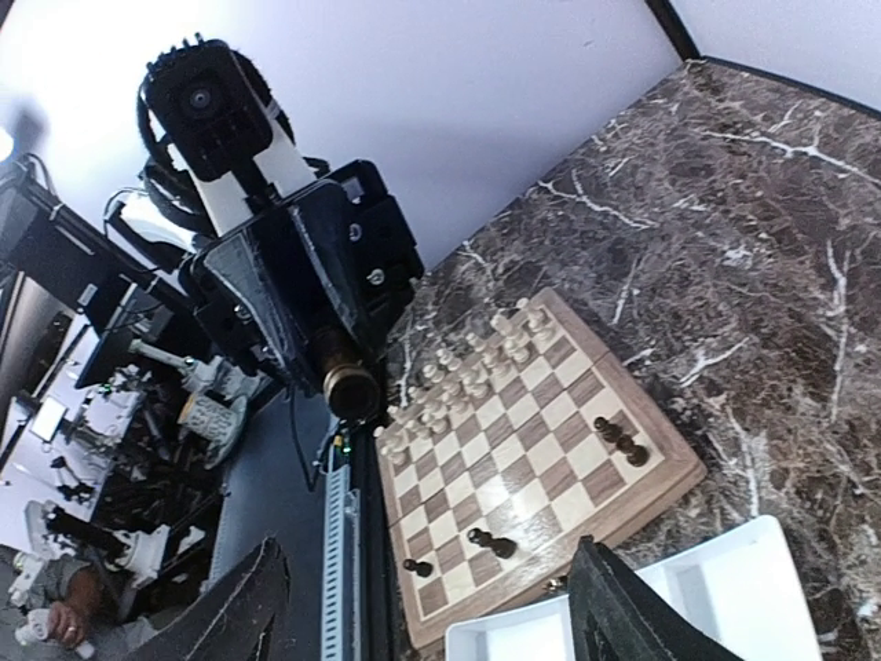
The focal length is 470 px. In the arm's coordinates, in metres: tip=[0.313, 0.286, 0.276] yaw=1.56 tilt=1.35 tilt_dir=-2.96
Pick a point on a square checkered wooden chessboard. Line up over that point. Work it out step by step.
Square checkered wooden chessboard: at (521, 468)
Going straight down, the gripper lands at: (690, 641)
Gap right in the image ≈ -0.103 m
Gap up in the image ≈ 0.181 m
Image right, in the arm's axes = (cos(yaw), sin(yaw)) = (cos(1.56), sin(1.56)) = (0.011, 1.000)
Image up, in the arm's axes = (-sin(yaw), cos(yaw)) = (-1.000, 0.011)
Move = gap right × image right + gap up × image up = -0.103 × (0.011, 1.000) + 0.181 × (-1.000, 0.011) = (-0.182, -0.101) m
New position = tip + move = (0.313, 0.286) + (-0.182, -0.101) = (0.131, 0.185) m
Distance to move = √((-0.182)² + (-0.101)²) = 0.208 m
Lined up before the move (within 0.02 m)? 0.208 ≥ 0.02, so no
